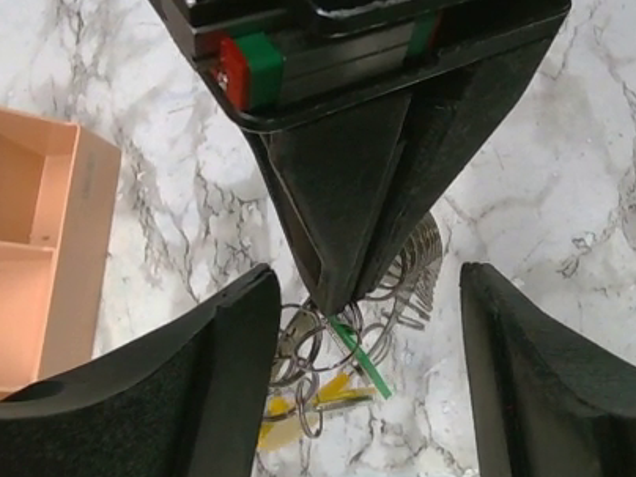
To be level with the orange desk organiser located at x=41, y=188, the gripper must still advance 0.202m.
In the photo, the orange desk organiser is found to the left of the gripper.
